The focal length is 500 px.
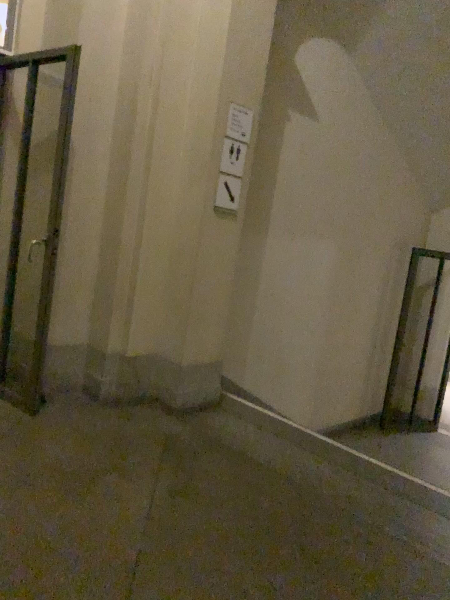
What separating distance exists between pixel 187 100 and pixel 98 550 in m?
2.58

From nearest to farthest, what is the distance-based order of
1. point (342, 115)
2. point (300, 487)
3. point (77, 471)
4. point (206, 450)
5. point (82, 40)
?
point (77, 471)
point (300, 487)
point (206, 450)
point (82, 40)
point (342, 115)

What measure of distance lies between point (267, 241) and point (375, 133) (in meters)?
1.79

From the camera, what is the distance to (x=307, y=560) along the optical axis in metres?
1.97

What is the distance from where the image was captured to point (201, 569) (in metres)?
1.82

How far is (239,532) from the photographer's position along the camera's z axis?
2.09 m

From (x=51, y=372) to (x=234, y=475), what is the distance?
143cm

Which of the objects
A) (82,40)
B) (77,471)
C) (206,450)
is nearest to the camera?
(77,471)

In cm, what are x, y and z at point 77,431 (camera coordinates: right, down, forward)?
(-82, 77, 282)

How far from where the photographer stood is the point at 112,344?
3.32 m

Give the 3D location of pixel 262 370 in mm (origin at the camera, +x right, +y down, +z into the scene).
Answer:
(343, 688, 4508)

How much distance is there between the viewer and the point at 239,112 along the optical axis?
126 inches

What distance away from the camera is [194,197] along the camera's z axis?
3232mm

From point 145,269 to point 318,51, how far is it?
2.46 m

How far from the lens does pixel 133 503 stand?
218 centimetres

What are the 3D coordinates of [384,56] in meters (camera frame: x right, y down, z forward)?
(1.44, -2.13, 4.53)

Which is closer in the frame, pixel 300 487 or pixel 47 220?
pixel 300 487

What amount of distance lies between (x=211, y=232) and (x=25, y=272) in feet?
3.95

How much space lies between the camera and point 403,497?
8.69 feet

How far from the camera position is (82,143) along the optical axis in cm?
321

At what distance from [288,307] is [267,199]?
41.0 inches

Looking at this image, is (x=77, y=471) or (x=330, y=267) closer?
(x=77, y=471)

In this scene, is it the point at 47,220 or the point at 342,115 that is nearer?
the point at 47,220
